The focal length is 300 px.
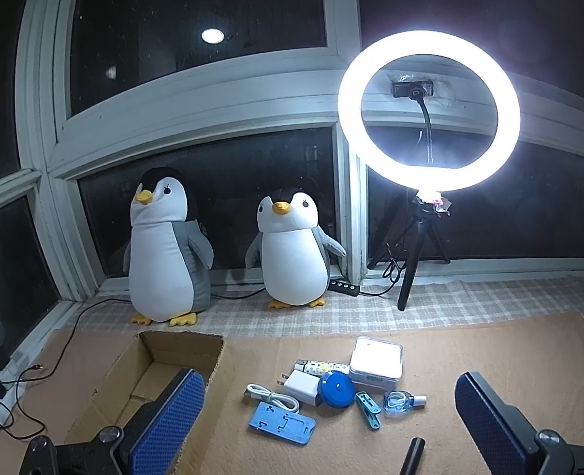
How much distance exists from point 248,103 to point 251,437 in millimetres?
503

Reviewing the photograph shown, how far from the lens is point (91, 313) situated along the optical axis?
610 millimetres

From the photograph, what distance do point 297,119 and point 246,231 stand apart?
0.261 metres

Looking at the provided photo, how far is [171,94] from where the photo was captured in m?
0.484

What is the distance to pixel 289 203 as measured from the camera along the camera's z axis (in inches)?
19.42

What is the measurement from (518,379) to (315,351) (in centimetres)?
31.9

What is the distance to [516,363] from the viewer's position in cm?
32.6

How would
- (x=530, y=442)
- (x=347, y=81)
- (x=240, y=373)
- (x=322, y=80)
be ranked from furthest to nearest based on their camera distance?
(x=322, y=80) > (x=240, y=373) > (x=347, y=81) > (x=530, y=442)

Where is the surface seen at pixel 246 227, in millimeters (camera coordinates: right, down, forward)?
(-98, -22, 637)

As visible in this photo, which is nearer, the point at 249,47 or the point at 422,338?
the point at 422,338

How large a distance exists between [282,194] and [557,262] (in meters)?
0.712

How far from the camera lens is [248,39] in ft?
1.504

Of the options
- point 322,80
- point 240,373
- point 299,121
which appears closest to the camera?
point 240,373

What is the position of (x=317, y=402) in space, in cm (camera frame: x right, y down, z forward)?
(2.9, 20.6, 33.2)

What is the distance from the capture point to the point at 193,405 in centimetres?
9.5

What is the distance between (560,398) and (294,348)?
0.423 meters

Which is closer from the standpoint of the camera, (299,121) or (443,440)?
(443,440)

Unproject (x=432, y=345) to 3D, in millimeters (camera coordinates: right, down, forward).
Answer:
(216, 163, 401)

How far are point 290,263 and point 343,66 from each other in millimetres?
356

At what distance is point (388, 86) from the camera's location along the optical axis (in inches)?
16.90

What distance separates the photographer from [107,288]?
700 mm

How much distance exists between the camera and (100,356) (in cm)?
46.2

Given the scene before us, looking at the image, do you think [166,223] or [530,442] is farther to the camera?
[166,223]
